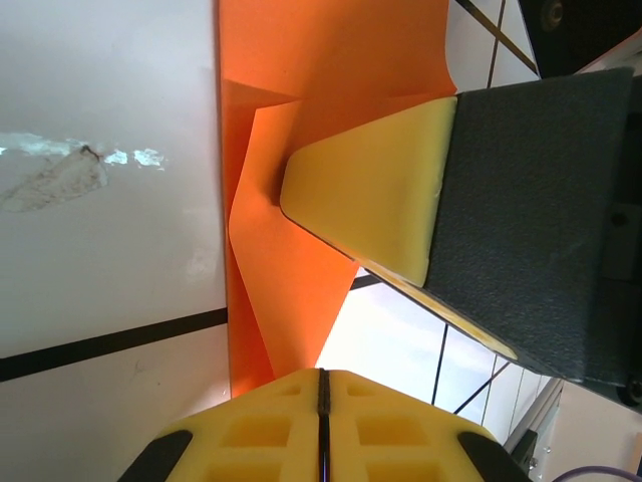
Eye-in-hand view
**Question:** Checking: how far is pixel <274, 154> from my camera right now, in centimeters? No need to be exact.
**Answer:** Roughly 9 cm from the viewpoint.

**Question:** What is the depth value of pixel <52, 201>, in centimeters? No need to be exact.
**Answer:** 6 cm from the camera.

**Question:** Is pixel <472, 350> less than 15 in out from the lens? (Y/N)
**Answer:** Y

